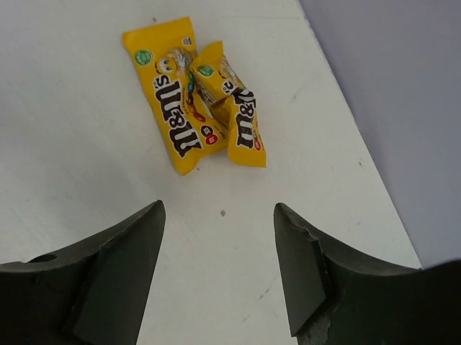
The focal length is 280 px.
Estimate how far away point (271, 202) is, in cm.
33.2
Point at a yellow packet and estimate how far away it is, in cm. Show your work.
Pixel: (162, 49)
Edge pixels: (155, 25), (197, 162)
Apparent size = √((197 - 155)² + (162 - 25)²) = 143 px
Real size ≈ 13.5 cm
Distance = focal length · real size / apparent size = 280 · 13.5 / 143 = 26.4 cm
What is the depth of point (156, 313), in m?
0.286
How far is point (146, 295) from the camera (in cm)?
11.9
